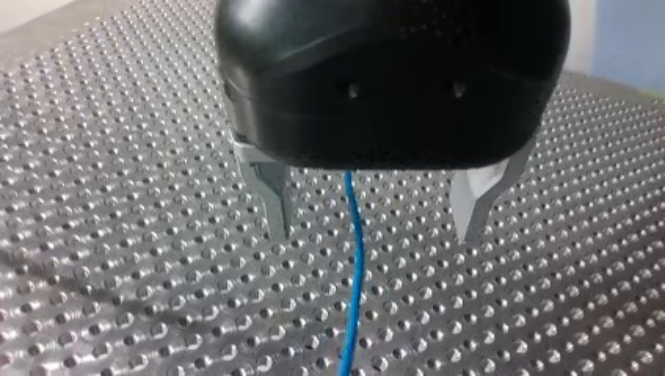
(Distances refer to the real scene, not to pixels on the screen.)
**Pixel (446, 196) is how far from pixel (612, 256)? No need to be exact. Write numbers in words.**
five inches

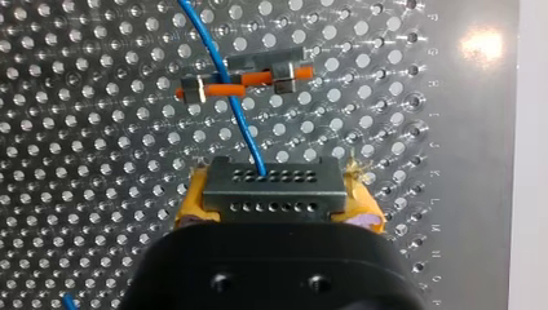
**Pixel (374, 163) is how far from pixel (111, 292)? No need to be exact. Write numbers in words.**
ten inches

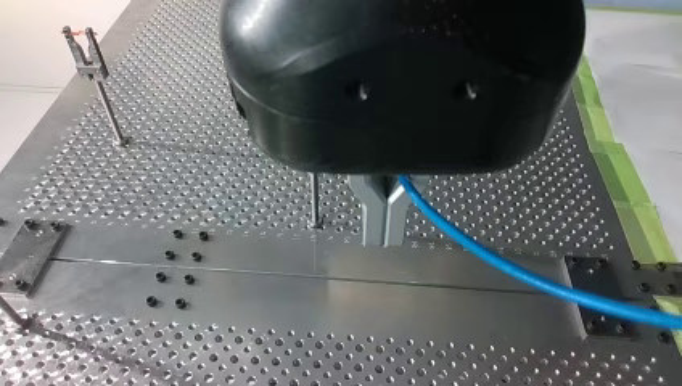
**Pixel (343, 208) is how far from pixel (79, 92)? No need to be exact. Write numbers in words.**
eighteen inches

